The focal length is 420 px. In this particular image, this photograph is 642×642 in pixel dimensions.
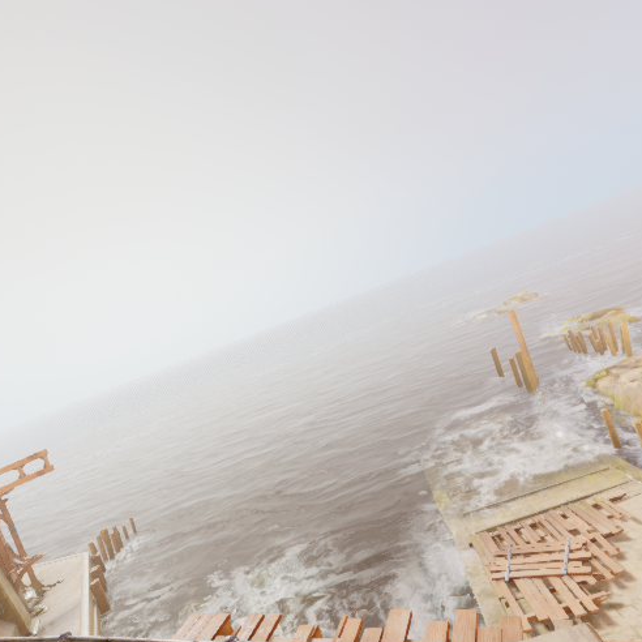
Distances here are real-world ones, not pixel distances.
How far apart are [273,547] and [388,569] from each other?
24.1ft

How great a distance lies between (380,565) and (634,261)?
66.3 m

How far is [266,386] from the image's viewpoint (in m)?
78.1

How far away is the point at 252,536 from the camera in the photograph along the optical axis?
2318 cm

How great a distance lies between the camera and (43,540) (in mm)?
36649

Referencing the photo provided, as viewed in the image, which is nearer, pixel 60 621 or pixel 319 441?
pixel 60 621

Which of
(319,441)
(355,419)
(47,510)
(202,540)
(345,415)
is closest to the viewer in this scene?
(202,540)

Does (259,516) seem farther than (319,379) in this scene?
No

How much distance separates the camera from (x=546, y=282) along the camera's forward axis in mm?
75210

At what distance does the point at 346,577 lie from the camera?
1661cm

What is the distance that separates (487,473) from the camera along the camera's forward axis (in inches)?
751

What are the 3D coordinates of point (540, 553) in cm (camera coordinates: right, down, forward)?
(635, 678, 1209)

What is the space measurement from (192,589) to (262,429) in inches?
1034

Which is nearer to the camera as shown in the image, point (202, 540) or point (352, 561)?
point (352, 561)

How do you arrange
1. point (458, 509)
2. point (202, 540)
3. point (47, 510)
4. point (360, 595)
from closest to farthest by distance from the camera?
point (360, 595) < point (458, 509) < point (202, 540) < point (47, 510)

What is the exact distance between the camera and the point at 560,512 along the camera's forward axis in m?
14.4

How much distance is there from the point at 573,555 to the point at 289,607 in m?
10.1

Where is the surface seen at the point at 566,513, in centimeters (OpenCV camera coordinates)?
(812, 641, 1384)

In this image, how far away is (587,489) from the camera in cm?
1499

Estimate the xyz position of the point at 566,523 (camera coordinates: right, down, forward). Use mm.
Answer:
(7735, 6438, 13184)

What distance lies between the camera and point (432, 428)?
2879 centimetres

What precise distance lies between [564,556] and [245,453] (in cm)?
3225

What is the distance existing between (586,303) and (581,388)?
90.8ft
